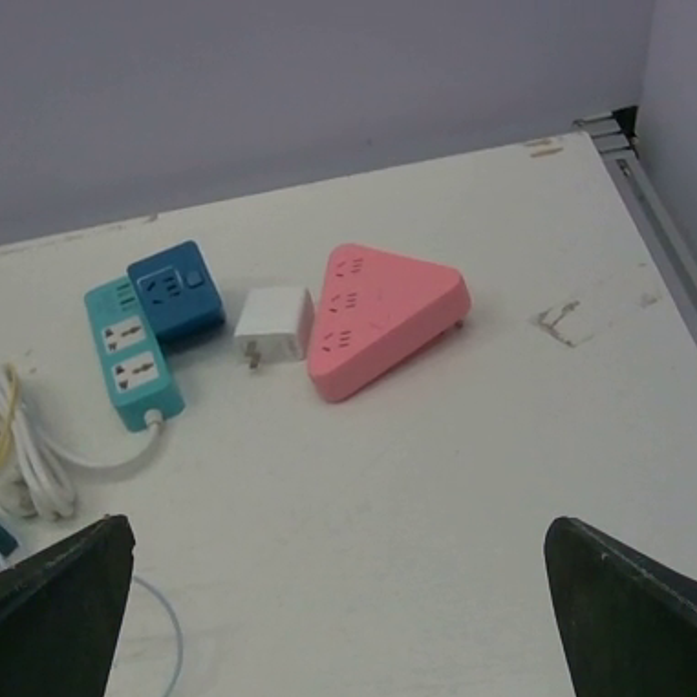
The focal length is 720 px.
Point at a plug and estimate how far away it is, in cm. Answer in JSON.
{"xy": [275, 322], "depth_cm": 56.0}
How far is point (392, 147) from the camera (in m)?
0.743
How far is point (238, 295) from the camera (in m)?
0.639
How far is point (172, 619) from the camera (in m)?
0.455
